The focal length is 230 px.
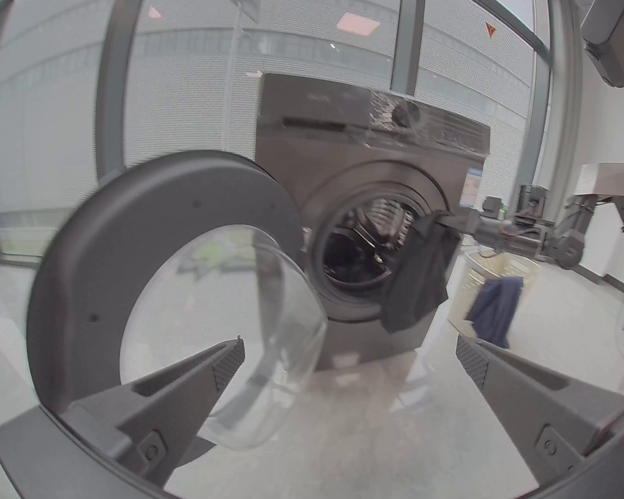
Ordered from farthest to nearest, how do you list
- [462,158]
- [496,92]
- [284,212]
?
[496,92], [462,158], [284,212]

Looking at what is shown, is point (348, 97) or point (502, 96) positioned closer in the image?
point (348, 97)

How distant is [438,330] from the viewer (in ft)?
2.86

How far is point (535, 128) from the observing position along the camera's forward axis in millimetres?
1163

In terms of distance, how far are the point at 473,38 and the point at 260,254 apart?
1874mm

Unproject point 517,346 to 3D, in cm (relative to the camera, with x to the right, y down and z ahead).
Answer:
(92.5, 48.1, 73.9)

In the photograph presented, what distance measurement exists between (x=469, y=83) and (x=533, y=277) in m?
1.30

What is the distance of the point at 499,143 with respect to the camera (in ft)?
4.14

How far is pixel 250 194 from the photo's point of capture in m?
0.26

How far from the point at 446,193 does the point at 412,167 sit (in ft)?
0.41

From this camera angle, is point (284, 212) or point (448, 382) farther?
point (448, 382)

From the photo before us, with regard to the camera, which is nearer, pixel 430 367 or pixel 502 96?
pixel 430 367

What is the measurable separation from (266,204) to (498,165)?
196.8cm

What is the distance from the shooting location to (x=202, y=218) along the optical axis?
0.21 metres

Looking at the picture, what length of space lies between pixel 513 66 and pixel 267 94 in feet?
6.77

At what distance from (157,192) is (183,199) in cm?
2.7

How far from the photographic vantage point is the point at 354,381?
0.68m

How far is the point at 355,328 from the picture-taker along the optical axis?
0.65 metres

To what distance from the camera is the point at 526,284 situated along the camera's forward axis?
2.392 feet

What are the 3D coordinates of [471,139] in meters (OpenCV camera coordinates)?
(0.385, -0.266, 0.423)

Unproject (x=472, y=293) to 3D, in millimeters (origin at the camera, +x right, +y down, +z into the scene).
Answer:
(655, 197, 786)

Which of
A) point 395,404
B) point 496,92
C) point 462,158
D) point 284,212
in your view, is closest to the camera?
point 284,212

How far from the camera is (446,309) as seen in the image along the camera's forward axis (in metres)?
0.99
